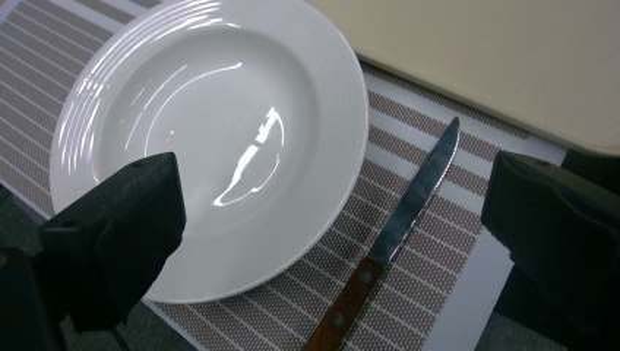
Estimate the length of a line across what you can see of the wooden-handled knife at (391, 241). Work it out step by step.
Real size ≈ 1.4 cm
Edge pixels: (380, 234), (400, 247)
Apparent size = √((400 - 380)² + (247 - 234)²) = 24 px
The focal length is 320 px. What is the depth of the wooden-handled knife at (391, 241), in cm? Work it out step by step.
Distance = focal length · real size / apparent size = 320 · 1.4 / 24 = 18.7 cm
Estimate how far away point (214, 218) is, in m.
0.204
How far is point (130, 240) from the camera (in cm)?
6.8
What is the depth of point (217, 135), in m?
0.226
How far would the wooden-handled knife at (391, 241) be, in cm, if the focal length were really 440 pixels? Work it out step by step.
Distance = focal length · real size / apparent size = 440 · 1.4 / 24 = 25.7 cm
